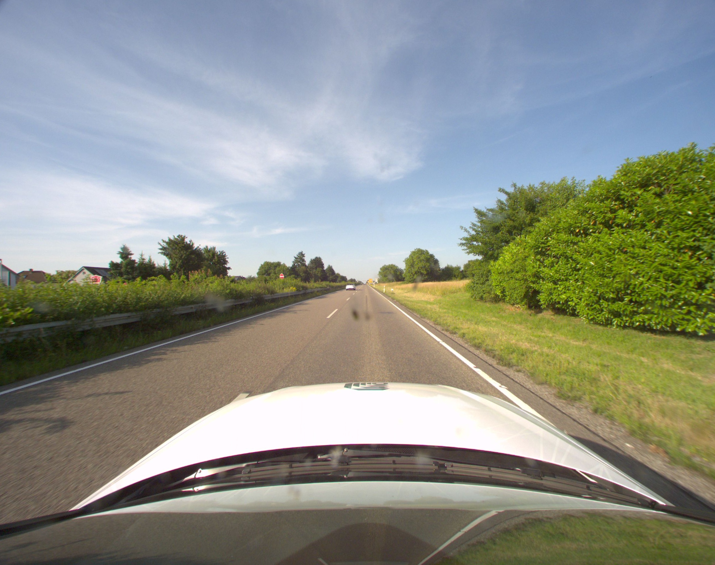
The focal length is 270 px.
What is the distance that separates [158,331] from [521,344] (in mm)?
10372

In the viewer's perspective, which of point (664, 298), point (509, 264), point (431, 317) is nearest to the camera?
point (664, 298)

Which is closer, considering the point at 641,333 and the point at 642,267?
the point at 642,267

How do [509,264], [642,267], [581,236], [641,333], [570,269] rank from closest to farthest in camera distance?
[642,267]
[641,333]
[581,236]
[570,269]
[509,264]

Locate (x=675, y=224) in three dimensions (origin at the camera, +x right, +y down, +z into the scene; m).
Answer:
(6.76, -1.21, 5.78)

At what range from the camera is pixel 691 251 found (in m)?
5.74

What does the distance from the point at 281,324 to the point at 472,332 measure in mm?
6637

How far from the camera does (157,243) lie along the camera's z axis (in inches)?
1420

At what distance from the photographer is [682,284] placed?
5649 millimetres

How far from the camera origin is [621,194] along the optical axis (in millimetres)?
6879

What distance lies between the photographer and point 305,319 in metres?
11.5

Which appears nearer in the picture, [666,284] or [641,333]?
[666,284]

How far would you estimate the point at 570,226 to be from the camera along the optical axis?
8088 millimetres

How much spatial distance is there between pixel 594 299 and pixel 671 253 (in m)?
2.16

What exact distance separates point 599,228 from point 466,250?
984 cm

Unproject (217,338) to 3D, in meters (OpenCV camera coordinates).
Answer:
(-4.19, 1.63, 7.73)

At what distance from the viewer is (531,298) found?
11.4m

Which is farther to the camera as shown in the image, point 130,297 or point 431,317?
point 431,317

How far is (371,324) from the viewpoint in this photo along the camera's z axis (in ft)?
32.2

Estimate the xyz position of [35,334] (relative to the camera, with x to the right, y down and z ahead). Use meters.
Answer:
(-6.43, 1.03, 5.27)

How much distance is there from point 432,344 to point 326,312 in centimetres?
825

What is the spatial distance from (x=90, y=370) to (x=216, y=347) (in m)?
2.19

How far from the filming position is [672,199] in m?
6.26
